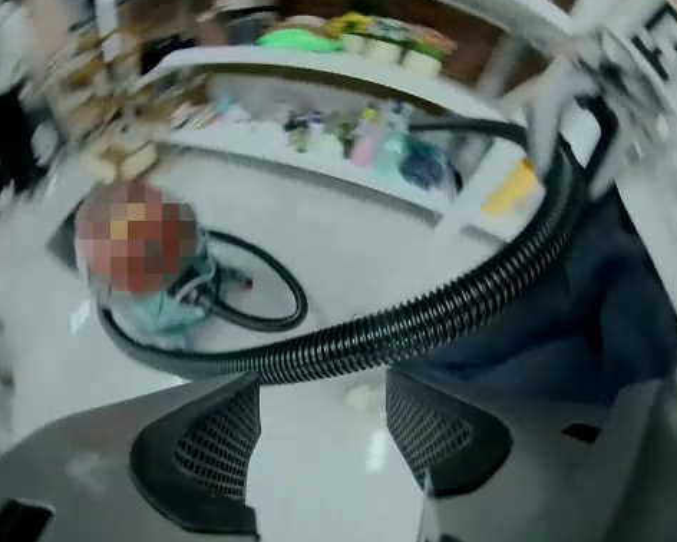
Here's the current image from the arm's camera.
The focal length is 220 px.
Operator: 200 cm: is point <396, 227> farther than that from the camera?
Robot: No.
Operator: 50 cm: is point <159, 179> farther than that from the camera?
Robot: Yes.
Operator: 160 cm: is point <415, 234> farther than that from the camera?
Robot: No.
